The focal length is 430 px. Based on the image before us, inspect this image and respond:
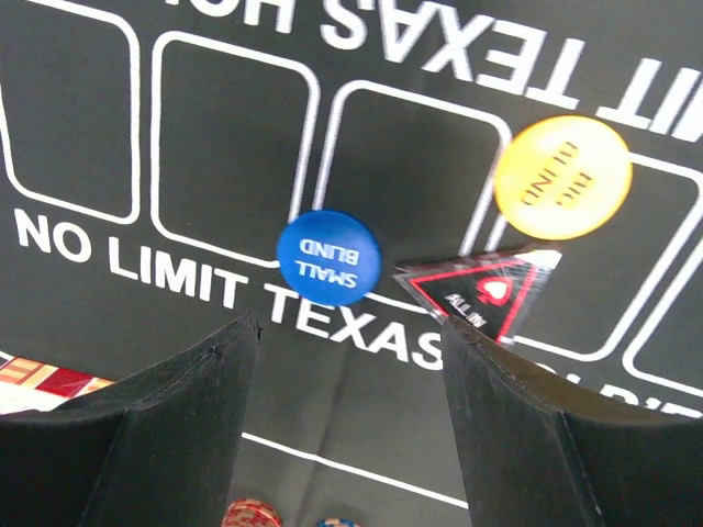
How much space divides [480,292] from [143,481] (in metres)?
0.156

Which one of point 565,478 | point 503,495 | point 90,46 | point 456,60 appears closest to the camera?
point 565,478

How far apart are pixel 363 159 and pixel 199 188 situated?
0.259ft

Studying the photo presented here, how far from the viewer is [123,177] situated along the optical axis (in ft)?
0.675

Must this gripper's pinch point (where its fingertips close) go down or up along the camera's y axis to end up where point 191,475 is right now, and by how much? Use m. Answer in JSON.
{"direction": "down", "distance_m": 0.023}

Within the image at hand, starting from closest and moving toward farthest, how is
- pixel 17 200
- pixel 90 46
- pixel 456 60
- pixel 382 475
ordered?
pixel 456 60
pixel 90 46
pixel 17 200
pixel 382 475

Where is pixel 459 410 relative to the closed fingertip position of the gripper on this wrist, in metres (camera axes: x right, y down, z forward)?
(0.032, 0.021, -0.027)

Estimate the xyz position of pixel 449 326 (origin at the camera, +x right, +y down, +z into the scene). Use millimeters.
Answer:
(31, 18, 135)

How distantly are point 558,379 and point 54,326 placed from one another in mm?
282

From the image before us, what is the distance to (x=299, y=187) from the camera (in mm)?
192

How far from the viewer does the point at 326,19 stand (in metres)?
0.160

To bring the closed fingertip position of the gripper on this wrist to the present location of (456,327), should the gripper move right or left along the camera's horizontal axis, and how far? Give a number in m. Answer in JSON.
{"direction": "right", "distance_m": 0.033}

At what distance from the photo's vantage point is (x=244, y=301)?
0.226 m

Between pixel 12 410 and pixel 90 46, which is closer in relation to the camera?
pixel 90 46

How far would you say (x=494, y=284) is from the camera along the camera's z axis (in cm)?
19.0

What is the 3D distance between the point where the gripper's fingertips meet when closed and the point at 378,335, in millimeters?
73

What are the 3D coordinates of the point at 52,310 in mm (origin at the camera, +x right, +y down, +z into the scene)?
(-179, 25, 254)

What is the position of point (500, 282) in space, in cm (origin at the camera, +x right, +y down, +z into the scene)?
(6.5, 0.7, 18.9)

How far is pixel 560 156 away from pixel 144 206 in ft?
0.619

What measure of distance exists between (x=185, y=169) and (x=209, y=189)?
0.014 metres

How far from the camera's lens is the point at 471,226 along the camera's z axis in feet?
0.610

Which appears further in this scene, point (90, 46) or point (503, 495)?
point (90, 46)

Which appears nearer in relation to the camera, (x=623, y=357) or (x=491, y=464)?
(x=491, y=464)

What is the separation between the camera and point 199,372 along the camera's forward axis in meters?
0.093

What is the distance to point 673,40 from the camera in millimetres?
144

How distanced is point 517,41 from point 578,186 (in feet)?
0.194

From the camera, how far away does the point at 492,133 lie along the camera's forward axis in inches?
6.60
